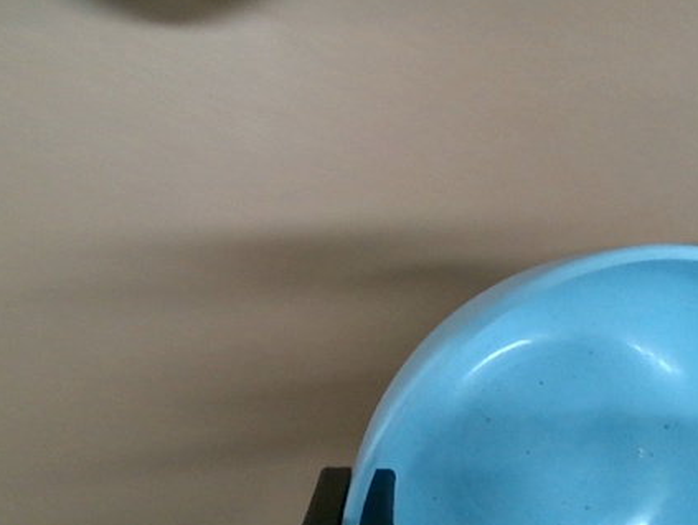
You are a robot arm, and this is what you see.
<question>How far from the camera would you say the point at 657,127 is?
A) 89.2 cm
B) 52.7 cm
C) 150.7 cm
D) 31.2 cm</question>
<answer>D</answer>
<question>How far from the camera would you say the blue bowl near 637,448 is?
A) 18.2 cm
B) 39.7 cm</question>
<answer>A</answer>
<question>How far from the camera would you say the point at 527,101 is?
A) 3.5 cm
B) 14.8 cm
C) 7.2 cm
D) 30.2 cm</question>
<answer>D</answer>
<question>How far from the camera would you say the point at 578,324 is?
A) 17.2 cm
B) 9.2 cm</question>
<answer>A</answer>
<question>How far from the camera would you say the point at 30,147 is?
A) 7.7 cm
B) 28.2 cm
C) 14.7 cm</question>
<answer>B</answer>
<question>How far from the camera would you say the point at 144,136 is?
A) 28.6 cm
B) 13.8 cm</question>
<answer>A</answer>
